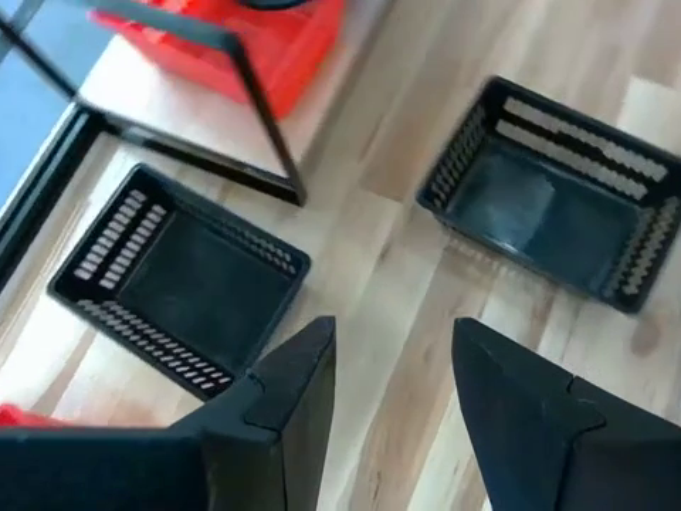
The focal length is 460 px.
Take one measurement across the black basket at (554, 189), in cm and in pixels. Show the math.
Physical span ≈ 15.8 cm
Edge pixels: (451, 140), (670, 243)
Apparent span = √((670 - 451)² + (243 - 140)²) = 242 px
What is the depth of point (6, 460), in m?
0.034
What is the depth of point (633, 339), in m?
0.328
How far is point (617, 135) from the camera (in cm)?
31.4
